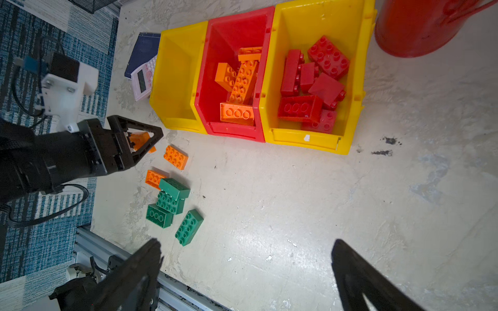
- the yellow bin at (305, 20) in-plane TCP correction: Right: 87 millimetres and up: 135 millimetres.
- required vertical end effector shift to the red bin at (417, 25), wrist frame: Up: 119 millimetres.
- lateral gap from the fingertips to the green brick at (192, 220): Left: 104 millimetres.
- the red bin at (417, 25) left or right of hand: Right.
- lateral move to align with the green lego at (170, 186): Left: 159 millimetres.
- the red bin at (417, 25) ahead of fingertips along the tool axis: 168 millimetres.
- distance camera to the green lego at (170, 186): 375 millimetres.
